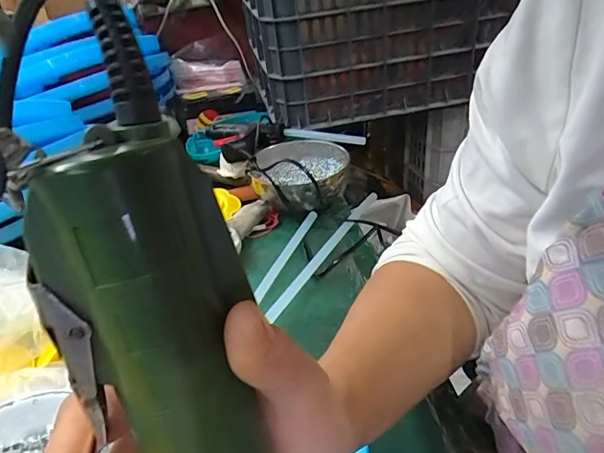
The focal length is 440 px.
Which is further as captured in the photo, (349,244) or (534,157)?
(349,244)

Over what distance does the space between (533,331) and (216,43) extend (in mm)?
863

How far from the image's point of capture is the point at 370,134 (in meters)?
0.994

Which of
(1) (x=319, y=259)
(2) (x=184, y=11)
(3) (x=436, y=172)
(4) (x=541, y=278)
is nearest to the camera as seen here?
(4) (x=541, y=278)

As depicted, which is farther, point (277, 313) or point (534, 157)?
point (277, 313)

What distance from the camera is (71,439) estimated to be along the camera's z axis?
136mm

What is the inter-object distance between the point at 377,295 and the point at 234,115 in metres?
0.562

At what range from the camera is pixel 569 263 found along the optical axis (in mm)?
202

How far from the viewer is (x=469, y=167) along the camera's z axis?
11.39 inches

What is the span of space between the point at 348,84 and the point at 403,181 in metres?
0.388

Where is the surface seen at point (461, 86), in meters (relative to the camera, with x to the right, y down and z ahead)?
(0.255, -0.224, 0.704)

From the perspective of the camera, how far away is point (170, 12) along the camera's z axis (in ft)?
2.598

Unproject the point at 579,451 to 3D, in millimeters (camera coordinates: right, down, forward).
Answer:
(123, 99, 195)

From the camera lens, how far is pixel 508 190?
0.260 metres

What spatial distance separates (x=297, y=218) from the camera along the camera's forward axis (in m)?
0.599

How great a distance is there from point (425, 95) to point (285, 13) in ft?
0.854

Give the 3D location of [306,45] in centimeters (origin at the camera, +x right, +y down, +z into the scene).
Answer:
(0.7, -25.7, 62.3)

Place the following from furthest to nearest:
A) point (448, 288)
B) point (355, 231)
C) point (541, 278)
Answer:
point (355, 231)
point (448, 288)
point (541, 278)

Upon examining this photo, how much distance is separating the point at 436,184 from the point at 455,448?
2.194 feet

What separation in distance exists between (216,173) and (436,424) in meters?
0.467

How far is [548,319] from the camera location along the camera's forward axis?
8.20 inches

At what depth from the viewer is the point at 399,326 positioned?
0.275 meters

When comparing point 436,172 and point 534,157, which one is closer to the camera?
point 534,157
